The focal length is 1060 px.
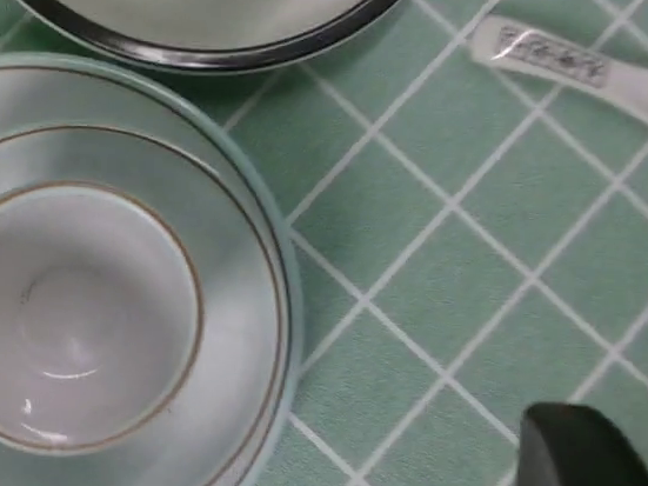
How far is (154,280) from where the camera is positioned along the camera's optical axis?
28.8cm

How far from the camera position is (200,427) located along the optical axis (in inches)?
13.42

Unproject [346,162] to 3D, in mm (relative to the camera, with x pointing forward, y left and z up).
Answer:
(384, -8, 29)

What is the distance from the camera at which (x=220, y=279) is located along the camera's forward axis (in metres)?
0.334

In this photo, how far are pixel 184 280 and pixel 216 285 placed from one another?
5.6 centimetres

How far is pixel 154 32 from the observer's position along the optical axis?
1.163 ft

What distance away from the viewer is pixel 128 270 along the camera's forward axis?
0.960 feet

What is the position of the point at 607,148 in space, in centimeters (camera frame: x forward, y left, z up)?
(40.3, -10.4, 3.5)

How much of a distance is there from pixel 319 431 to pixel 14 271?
13.2 cm

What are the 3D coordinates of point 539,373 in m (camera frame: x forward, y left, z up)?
(0.389, -0.076, -0.046)

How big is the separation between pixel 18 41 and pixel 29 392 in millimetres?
138

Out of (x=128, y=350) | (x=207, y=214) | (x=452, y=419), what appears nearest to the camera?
(x=128, y=350)

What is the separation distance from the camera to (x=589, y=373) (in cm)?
39.3

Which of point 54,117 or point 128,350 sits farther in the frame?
point 54,117

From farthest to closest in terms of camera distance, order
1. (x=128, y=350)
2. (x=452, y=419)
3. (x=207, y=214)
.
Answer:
(x=452, y=419)
(x=207, y=214)
(x=128, y=350)

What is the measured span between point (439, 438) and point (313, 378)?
0.049 metres

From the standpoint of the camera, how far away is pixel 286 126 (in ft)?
1.248

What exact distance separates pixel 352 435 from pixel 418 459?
0.081 ft

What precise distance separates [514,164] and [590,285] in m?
0.052

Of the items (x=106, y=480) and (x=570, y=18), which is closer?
(x=106, y=480)

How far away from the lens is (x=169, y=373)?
0.283 m

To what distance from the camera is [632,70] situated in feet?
1.311
